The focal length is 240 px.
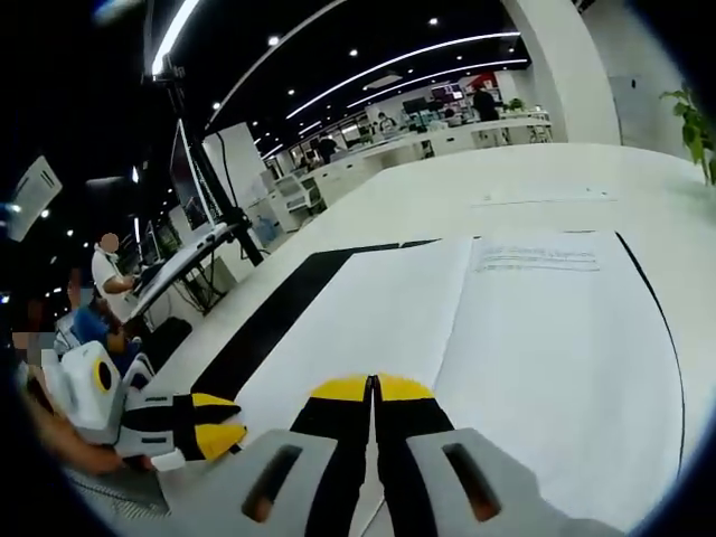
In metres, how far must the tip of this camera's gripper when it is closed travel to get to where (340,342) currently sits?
0.087

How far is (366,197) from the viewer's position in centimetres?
65.2

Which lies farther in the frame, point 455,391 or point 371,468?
point 455,391

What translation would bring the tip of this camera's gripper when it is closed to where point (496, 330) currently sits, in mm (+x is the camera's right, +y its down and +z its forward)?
(87, -22, 21)

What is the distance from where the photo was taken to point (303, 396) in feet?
0.554

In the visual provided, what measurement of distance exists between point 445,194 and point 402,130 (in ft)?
18.525

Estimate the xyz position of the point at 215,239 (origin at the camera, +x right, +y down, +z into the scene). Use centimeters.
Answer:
(-28.5, -6.5, 37.5)

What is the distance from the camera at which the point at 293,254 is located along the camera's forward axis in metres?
0.480

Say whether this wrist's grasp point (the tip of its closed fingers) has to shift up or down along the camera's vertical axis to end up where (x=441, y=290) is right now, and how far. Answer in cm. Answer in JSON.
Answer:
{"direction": "up", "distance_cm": 4.8}

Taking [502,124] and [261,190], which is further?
[261,190]

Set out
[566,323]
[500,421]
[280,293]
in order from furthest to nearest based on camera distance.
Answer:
[280,293], [566,323], [500,421]

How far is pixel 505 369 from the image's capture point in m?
0.120

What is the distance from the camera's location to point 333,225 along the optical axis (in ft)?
1.776

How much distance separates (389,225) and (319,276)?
15.5 cm

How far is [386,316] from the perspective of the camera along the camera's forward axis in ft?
0.698

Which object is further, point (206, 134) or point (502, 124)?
point (206, 134)

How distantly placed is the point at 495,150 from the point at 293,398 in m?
0.914

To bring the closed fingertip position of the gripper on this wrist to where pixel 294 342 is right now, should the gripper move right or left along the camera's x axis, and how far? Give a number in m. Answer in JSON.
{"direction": "left", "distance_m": 0.080}

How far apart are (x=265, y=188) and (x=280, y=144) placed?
2530mm

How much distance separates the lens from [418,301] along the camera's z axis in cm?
20.9

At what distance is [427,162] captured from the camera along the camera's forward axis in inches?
31.62

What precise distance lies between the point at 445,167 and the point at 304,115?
5.766 metres

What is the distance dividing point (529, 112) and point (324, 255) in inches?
206.08

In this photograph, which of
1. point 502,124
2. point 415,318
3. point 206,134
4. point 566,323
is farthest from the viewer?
point 206,134

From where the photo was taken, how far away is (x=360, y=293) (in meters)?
0.263

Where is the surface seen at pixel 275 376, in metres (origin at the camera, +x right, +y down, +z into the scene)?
(-0.088, 0.098, 0.201)

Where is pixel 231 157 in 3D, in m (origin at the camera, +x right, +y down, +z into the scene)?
(-2.627, -2.269, 3.597)
